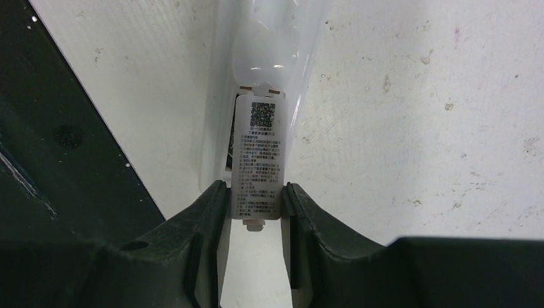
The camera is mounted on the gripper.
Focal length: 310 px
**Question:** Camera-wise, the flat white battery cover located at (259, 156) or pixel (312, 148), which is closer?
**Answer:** Looks like the flat white battery cover located at (259, 156).

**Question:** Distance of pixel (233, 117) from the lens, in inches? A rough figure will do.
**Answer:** The depth is 6in.

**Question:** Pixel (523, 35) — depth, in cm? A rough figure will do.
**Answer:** Roughly 16cm.

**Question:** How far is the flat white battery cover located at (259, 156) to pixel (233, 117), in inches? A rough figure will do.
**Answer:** Looks like 1in.

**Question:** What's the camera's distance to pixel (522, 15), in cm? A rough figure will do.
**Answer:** Its depth is about 16cm.

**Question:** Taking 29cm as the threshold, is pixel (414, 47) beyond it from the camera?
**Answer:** no

